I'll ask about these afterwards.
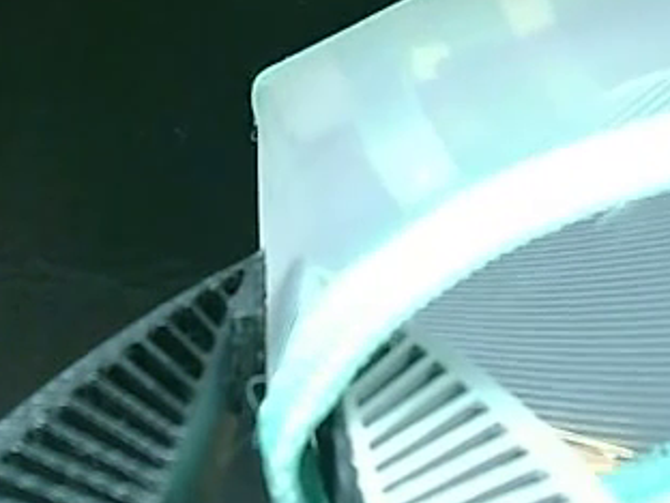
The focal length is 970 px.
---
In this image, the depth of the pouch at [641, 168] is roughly ten centimetres.
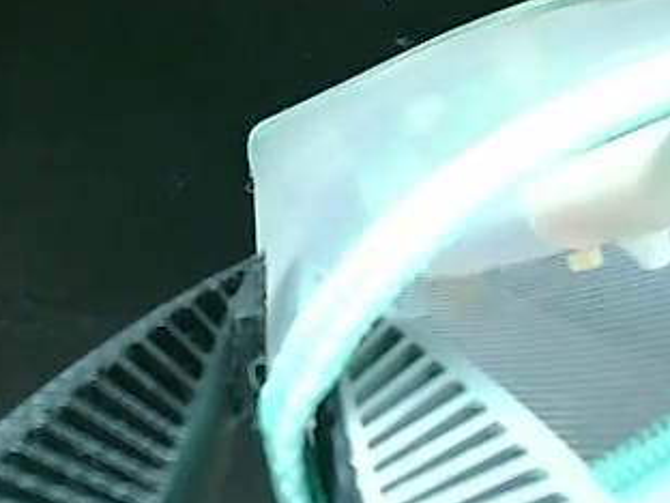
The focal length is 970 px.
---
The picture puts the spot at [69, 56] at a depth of twenty-seven centimetres.
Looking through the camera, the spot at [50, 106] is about twenty-seven centimetres away.
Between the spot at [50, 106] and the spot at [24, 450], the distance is nineteen centimetres.
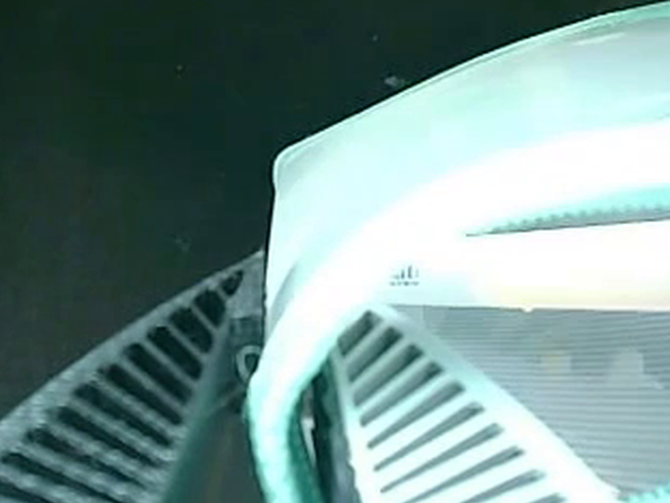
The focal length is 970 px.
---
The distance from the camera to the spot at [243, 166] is twenty-five centimetres.
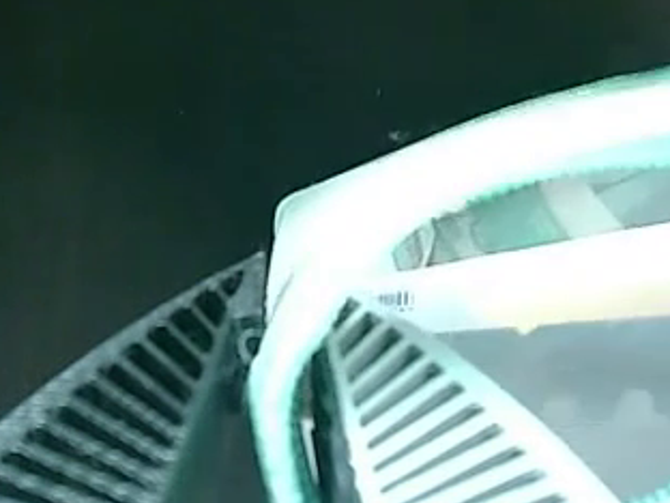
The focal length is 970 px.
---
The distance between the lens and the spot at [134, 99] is twenty-seven centimetres.
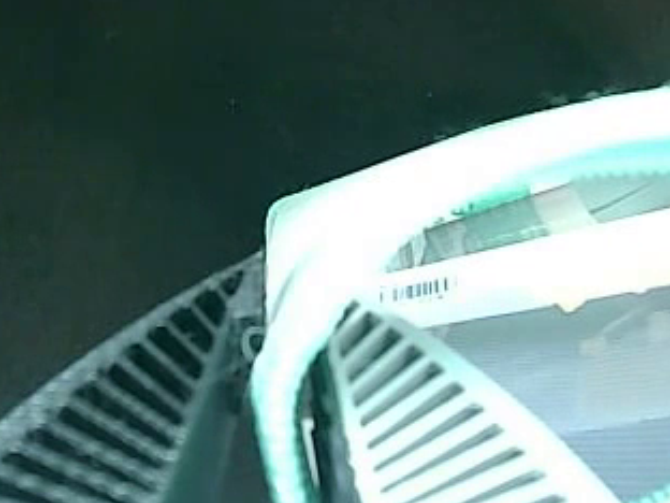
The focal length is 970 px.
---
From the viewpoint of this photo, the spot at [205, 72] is twenty-nine centimetres away.
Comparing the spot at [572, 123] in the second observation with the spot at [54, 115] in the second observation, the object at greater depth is the spot at [54, 115] in the second observation.
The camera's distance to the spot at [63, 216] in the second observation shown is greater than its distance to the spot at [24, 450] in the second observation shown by seventeen centimetres.
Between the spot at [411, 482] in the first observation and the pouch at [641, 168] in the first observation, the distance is four centimetres.
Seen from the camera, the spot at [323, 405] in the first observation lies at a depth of ten centimetres.
